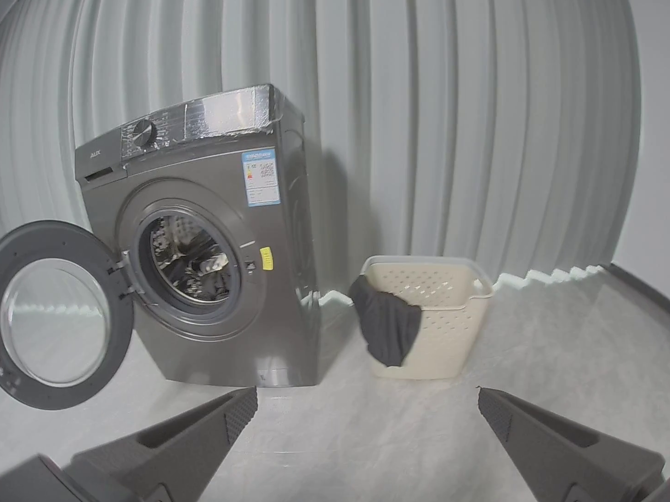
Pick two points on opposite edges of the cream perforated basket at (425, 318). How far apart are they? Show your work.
Physical size ≈ 41.7 cm
Edges: (425, 379), (427, 257)
Size in the image = √((427 − 425)² + (379 − 257)²) = 122 px
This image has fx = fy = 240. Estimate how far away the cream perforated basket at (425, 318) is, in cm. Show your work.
Depth = focal length × physical size / size in the image = 240 × 41.7 / 122 = 82.0 cm
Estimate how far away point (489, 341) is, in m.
0.91
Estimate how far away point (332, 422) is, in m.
0.63
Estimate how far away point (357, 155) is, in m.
0.94
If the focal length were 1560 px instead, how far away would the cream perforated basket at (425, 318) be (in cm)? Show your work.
Depth = focal length × physical size / size in the image = 1560 × 41.7 / 122 = 533.2 cm
